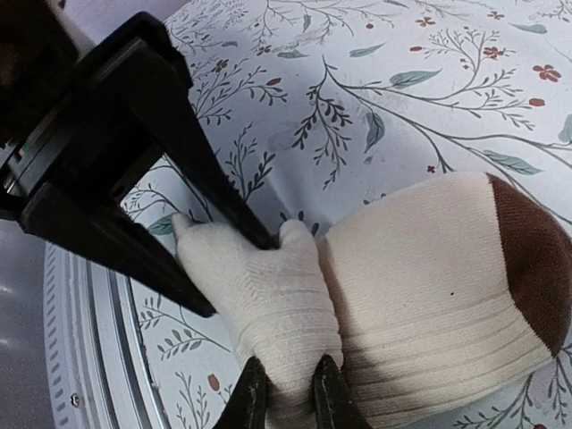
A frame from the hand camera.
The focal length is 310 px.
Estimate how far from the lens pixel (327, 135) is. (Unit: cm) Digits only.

15.8

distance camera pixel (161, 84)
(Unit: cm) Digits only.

8.9

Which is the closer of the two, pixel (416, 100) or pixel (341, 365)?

pixel (341, 365)

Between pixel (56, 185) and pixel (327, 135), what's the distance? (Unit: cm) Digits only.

12.9

